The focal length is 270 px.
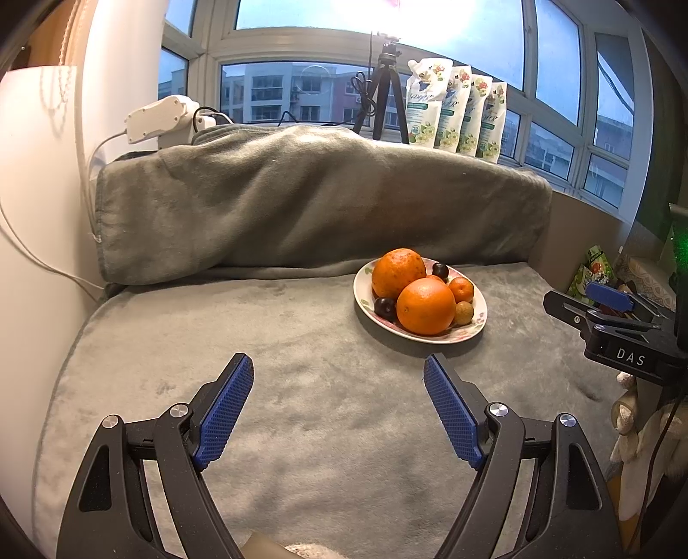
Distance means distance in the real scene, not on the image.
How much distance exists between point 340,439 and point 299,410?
0.047m

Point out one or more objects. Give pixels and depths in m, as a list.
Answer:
- white flowered plate [363,301]: 0.316 m
- small tan fruit [464,312]: 0.290 m

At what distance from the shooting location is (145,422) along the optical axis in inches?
2.56

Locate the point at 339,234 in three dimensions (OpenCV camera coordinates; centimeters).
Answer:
(0.2, -7.3, 37.6)

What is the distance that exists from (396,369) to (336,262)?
20.5 cm

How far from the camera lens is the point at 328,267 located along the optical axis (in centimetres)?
41.1

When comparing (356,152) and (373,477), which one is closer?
(373,477)

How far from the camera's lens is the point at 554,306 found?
14.6 centimetres

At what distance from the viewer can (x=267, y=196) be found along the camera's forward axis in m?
0.310

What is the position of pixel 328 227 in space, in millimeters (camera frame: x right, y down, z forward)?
(-14, -81, 363)

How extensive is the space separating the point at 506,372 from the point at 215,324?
35.4 centimetres

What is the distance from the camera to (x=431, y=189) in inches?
14.30

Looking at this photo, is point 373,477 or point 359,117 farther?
point 359,117

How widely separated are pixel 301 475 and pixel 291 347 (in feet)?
0.465

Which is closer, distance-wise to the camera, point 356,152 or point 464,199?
point 356,152

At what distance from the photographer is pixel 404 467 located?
174 millimetres

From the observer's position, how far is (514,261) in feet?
1.576

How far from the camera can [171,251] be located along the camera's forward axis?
0.314 meters
